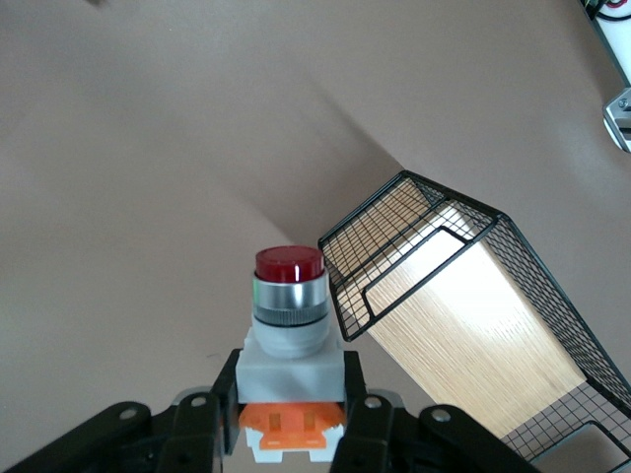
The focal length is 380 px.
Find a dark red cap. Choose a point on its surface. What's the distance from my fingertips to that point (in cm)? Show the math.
Where the fingertips would meet: pixel (294, 385), depth ≈ 16.4 cm
Dark red cap: pixel (288, 264), depth ≈ 12.8 cm
Ahead = object depth − fingertip depth = 12.8 − 16.4 = -3.6 cm
Right of the fingertips ≈ 0.0 cm
Down from the fingertips ≈ -5.4 cm
Total distance = √(ahead² + right² + down²) = √((-3.6)² + 0.0² + (-5.4)²) = 6.5 cm
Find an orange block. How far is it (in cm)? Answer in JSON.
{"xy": [288, 424], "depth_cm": 13.4}
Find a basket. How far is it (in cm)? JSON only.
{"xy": [463, 316], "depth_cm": 40.6}
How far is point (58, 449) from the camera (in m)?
0.094
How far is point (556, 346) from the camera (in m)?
0.430
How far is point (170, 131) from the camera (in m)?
0.479
